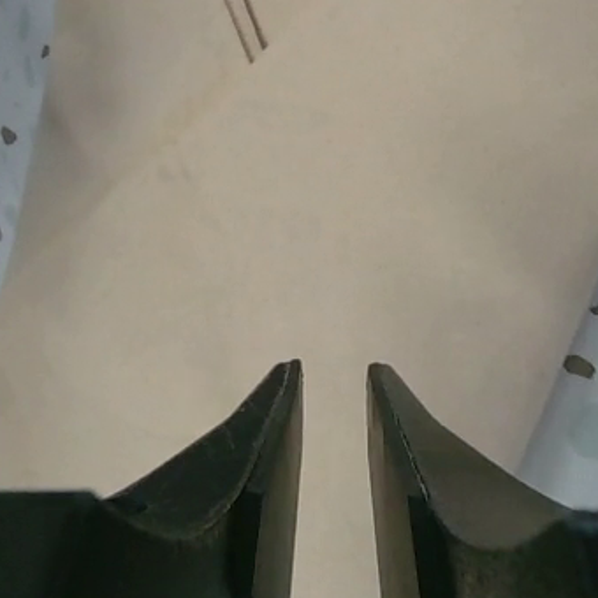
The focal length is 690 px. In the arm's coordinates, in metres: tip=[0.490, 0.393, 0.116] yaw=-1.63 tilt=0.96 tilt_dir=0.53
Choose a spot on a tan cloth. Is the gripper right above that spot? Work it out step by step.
Tan cloth: at (401, 192)
Spot straight below the gripper: (496, 328)
Offset right in the picture ≈ -0.034 m
Offset up in the picture ≈ 0.041 m
Picture right, in the arm's axes = (cos(yaw), sin(yaw)) = (cos(-1.63), sin(-1.63)) = (-0.059, -0.998)
Picture up, in the arm's axes = (-sin(yaw), cos(yaw)) = (0.998, -0.059)
Move = offset right · picture right + offset up · picture up = -0.034 · (-0.059, -0.998) + 0.041 · (0.998, -0.059) = (0.043, 0.032) m
Goal = tip + move = (0.490, 0.393) + (0.043, 0.032) = (0.533, 0.425) m
Length of the move = √(0.043² + 0.032²) = 0.054 m
Lined up (within 0.02 m)? 0.054 ≥ 0.02, so no
